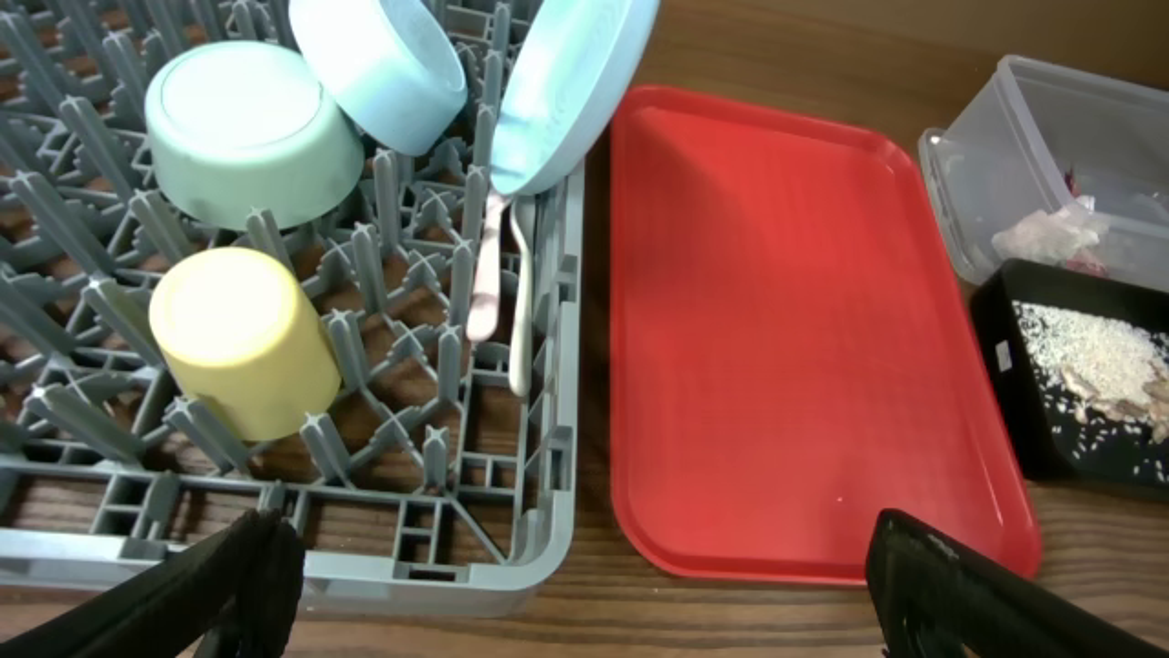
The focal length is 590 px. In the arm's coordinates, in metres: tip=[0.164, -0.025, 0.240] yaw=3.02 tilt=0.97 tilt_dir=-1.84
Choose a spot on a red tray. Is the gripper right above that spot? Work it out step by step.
Red tray: at (806, 413)
Spot straight below the gripper: (486, 617)
Gap right in the picture ~ 0.215 m
Gap up in the picture ~ 0.134 m
Picture right, in the arm's axes = (cos(yaw), sin(yaw)) = (cos(3.02), sin(3.02)) = (-0.993, 0.121)
Picture up, in the arm's axes = (-sin(yaw), cos(yaw)) = (-0.121, -0.993)
Move = gap right * picture right + gap up * picture up = 0.215 * (-0.993, 0.121) + 0.134 * (-0.121, -0.993) = (-0.230, -0.107) m
Goal = tip + move = (0.164, -0.025) + (-0.230, -0.107) = (-0.066, -0.132) m
Distance to move = sqrt((-0.230)**2 + (-0.107)**2) = 0.254 m
Lined up (within 0.02 m)? 0.254 >= 0.02, so no
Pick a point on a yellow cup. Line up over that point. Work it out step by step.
Yellow cup: at (238, 328)
Spot straight below the gripper: (486, 617)
Gap right in the picture ~ -0.115 m
Gap up in the picture ~ 0.100 m
Picture right, in the arm's axes = (cos(yaw), sin(yaw)) = (cos(3.02), sin(3.02)) = (-0.993, 0.121)
Picture up, in the arm's axes = (-sin(yaw), cos(yaw)) = (-0.121, -0.993)
Move = gap right * picture right + gap up * picture up = -0.115 * (-0.993, 0.121) + 0.100 * (-0.121, -0.993) = (0.102, -0.113) m
Goal = tip + move = (0.164, -0.025) + (0.102, -0.113) = (0.266, -0.138) m
Distance to move = sqrt(0.102**2 + (-0.113)**2) = 0.152 m
Lined up before moving (within 0.02 m)? 0.152 >= 0.02, so no
